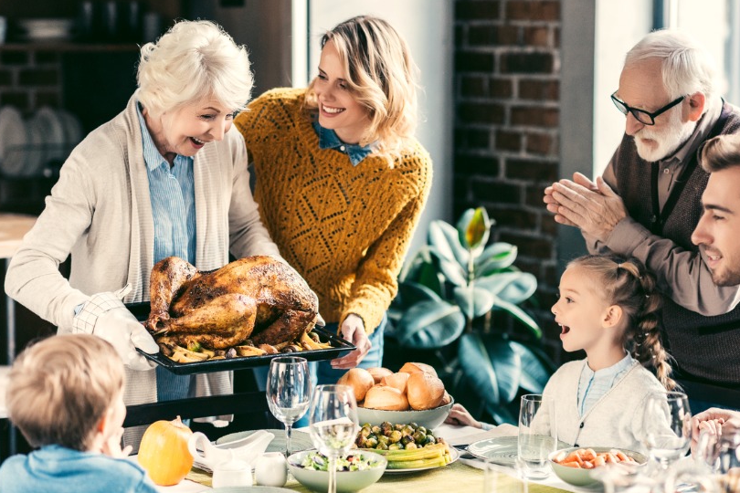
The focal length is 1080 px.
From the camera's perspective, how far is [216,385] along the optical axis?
102 inches

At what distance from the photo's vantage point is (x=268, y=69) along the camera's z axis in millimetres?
3886

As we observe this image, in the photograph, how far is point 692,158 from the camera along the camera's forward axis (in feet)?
7.86

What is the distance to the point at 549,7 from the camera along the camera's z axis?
3784mm

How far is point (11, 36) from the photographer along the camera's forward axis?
4.53 meters

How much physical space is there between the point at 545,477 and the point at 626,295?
582 mm

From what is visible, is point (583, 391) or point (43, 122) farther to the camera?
point (43, 122)

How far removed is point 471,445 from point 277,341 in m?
0.46

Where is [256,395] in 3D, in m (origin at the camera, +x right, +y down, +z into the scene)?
(-0.25, 0.33, 2.41)

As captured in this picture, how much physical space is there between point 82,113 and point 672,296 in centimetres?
314

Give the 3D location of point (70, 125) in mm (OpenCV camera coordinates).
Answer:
(-1294, -524, 4695)

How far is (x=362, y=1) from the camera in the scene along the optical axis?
387 cm

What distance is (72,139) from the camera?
4.68 meters

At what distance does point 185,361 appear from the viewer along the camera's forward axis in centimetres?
205

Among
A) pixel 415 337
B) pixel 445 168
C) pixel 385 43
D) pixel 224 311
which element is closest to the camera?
pixel 224 311

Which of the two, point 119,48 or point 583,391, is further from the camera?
point 119,48

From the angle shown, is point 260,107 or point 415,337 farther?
point 415,337

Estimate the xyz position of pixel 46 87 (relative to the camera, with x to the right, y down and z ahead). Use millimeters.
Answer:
(-1417, -698, 4751)

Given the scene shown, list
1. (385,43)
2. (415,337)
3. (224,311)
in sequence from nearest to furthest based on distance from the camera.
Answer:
(224,311)
(385,43)
(415,337)

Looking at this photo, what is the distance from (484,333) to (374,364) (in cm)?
93

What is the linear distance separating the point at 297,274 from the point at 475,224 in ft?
4.98

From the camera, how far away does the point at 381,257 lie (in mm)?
2781

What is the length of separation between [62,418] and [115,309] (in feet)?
1.88
